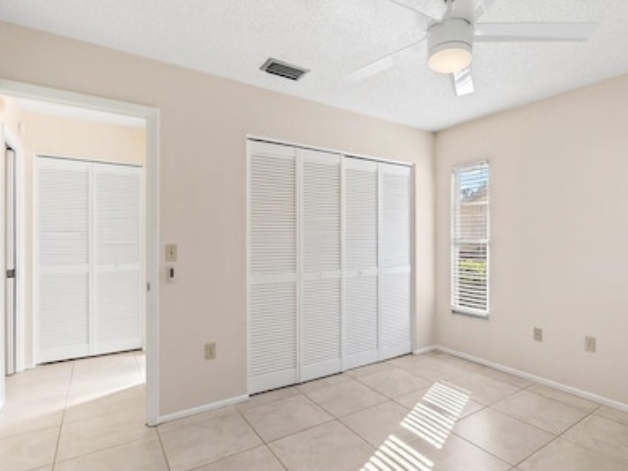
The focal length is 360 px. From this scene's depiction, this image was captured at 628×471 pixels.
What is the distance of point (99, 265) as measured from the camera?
4.43m

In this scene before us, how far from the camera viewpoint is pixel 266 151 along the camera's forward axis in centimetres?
321

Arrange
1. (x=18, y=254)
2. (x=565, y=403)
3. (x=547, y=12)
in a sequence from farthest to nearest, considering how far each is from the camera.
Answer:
1. (x=18, y=254)
2. (x=565, y=403)
3. (x=547, y=12)

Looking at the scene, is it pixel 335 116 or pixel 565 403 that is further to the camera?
pixel 335 116

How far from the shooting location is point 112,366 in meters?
4.09

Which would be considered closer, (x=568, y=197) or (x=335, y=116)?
(x=568, y=197)

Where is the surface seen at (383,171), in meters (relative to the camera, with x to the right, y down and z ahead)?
(0.79, -0.68, 3.83)

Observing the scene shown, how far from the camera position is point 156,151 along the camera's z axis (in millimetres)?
2780

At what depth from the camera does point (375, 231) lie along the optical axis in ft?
12.4

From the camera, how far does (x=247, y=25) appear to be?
225cm

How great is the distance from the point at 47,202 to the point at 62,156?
0.50m

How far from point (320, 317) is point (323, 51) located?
223 centimetres

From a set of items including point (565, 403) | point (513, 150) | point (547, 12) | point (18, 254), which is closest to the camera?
point (547, 12)

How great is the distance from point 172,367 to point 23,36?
7.42 feet

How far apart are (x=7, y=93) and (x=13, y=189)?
70.8 inches

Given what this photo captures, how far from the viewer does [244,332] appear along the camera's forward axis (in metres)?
3.05

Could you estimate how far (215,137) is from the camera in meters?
2.98

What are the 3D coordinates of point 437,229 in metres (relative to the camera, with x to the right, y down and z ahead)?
(1.50, -0.06, 4.14)

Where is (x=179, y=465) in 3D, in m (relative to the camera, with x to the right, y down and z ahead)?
(-0.74, 1.32, 2.22)

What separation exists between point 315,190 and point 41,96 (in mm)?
1943

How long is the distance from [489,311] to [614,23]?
101 inches

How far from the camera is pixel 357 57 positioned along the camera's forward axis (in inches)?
99.1

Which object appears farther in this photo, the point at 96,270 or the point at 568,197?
the point at 96,270
